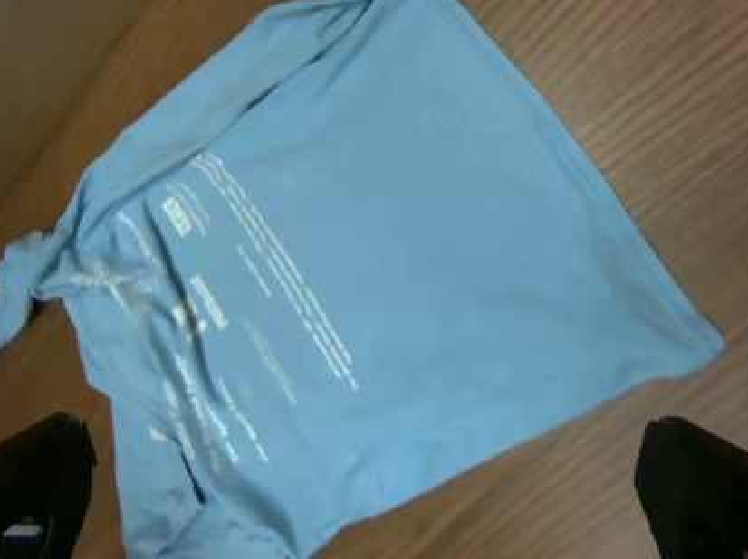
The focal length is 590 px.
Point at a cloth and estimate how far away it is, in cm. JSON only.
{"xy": [346, 263], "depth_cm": 49.4}
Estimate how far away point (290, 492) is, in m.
0.526
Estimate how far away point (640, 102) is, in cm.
39.6
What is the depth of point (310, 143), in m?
0.504
